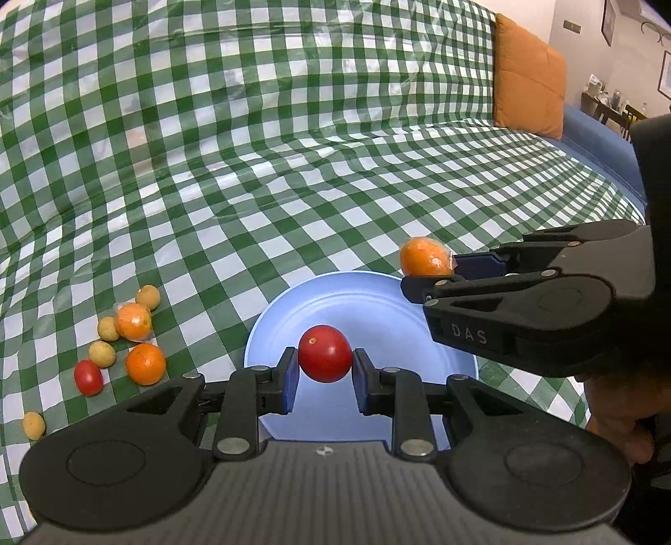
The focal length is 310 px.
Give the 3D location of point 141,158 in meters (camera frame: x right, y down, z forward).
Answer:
(-0.306, -0.201, 0.417)

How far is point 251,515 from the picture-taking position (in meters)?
0.041

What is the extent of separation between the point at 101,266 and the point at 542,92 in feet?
4.480

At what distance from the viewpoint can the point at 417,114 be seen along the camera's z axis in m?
0.681

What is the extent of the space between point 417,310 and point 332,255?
0.120 metres

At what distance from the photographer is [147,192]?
16.87 inches

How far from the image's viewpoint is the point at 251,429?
67 mm

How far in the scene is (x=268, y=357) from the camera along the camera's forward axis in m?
0.262

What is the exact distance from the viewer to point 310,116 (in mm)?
561

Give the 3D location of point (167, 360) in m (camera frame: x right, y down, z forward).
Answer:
(-0.152, 0.076, 0.263)

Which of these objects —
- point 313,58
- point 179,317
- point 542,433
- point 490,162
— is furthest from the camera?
point 490,162

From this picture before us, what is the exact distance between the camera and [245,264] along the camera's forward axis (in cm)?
34.5

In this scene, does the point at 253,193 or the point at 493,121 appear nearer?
the point at 253,193

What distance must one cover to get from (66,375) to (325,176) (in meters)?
0.452

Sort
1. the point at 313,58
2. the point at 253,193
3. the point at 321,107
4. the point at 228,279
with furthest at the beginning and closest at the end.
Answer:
the point at 321,107
the point at 313,58
the point at 253,193
the point at 228,279

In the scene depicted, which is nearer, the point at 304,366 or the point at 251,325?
the point at 304,366

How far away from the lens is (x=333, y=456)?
0.058m

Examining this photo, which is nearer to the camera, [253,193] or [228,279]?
[228,279]

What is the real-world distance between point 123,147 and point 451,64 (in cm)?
82.4

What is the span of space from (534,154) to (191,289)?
956 mm

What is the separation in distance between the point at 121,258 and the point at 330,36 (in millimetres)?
544

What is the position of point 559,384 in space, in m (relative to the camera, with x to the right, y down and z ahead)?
(0.249, 0.111, 0.253)

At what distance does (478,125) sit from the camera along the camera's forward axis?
0.786 metres
